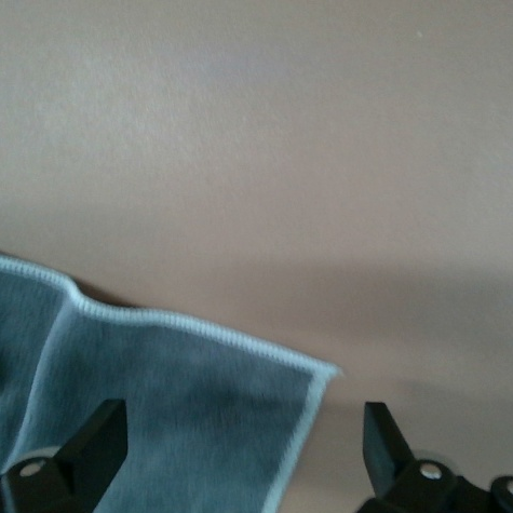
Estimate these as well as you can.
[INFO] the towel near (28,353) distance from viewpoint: 0.20 meters
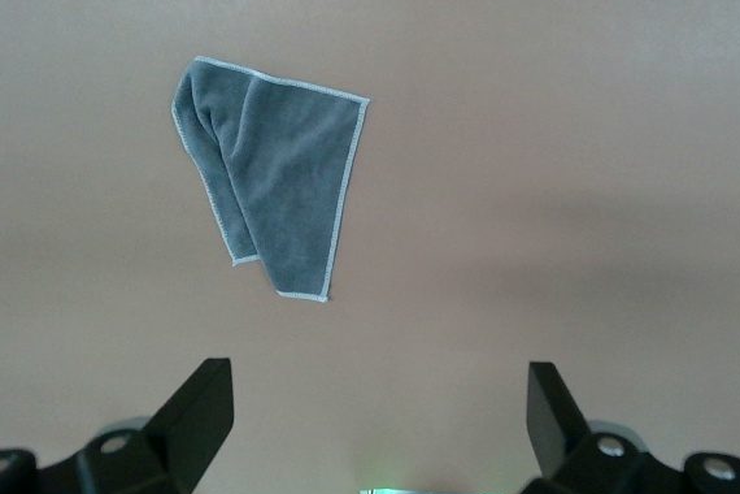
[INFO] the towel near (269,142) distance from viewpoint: 0.55 meters
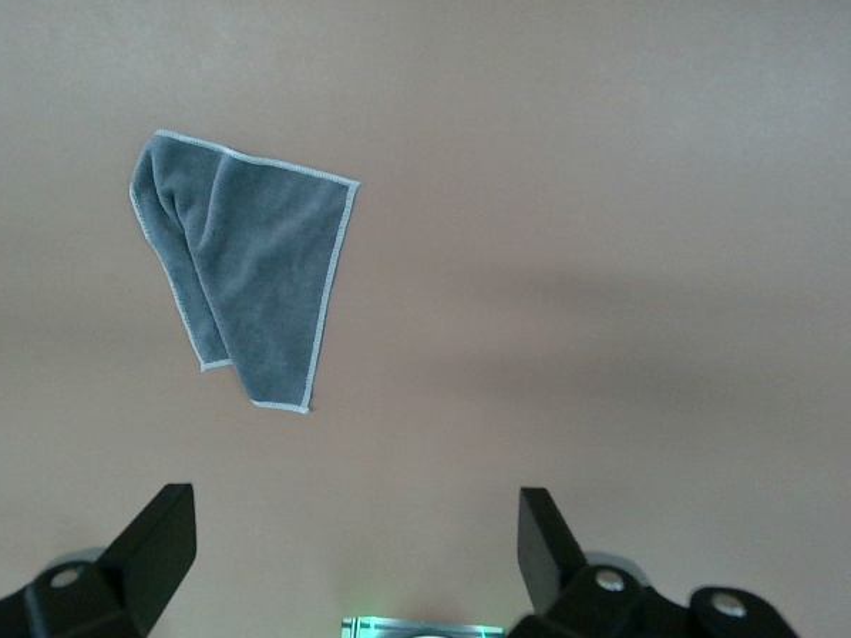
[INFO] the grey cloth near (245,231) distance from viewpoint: 0.52 meters
